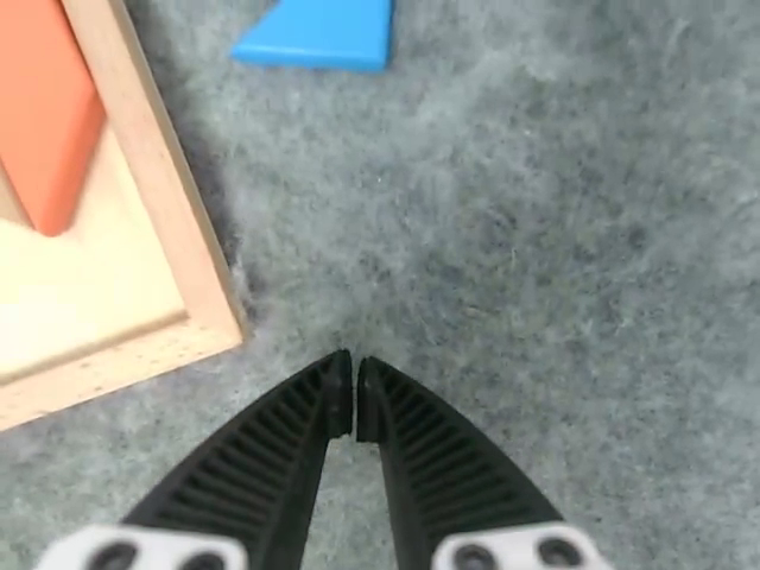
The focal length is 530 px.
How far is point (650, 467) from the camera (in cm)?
13.6
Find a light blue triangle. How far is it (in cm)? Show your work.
Pixel: (328, 30)
Edges: (241, 36), (390, 36)
Apparent size = 390 - 241 = 149 px
Actual size ≈ 3.2 cm
Depth = focal length × actual size / apparent size = 530 × 3.2 / 149 = 11.4 cm
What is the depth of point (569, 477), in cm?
13.6
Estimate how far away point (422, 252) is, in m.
0.129
